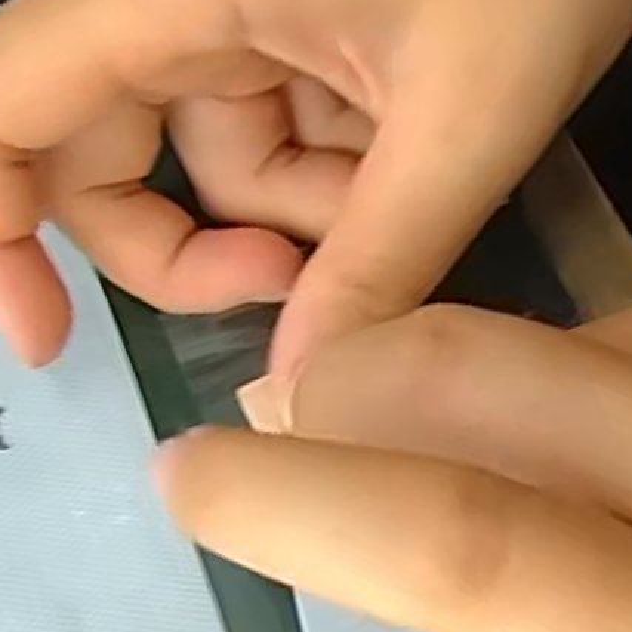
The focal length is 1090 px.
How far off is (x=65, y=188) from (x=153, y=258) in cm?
1.9

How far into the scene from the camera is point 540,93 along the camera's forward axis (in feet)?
0.542

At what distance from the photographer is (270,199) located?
202 millimetres

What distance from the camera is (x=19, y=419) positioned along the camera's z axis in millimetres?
198

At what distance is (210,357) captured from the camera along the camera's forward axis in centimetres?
19.5

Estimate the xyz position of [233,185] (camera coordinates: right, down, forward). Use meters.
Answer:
(-0.015, -0.024, 0.203)

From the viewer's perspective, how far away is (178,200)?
203 mm

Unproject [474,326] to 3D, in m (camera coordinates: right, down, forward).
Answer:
(0.018, 0.001, 0.127)

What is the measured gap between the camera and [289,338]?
0.606 feet

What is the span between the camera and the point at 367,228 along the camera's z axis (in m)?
0.174

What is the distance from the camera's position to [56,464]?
195mm

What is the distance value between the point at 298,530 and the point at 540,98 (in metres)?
0.085

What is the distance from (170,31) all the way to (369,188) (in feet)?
0.126

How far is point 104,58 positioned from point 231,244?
0.045 metres

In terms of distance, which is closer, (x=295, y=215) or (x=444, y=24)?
(x=444, y=24)

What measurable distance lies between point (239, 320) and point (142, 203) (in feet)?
0.088

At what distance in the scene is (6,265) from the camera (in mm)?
179

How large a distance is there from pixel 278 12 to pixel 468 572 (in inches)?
3.71

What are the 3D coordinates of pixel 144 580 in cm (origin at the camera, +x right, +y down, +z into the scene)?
(-3.0, 4.6, 18.5)

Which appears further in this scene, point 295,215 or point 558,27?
point 295,215
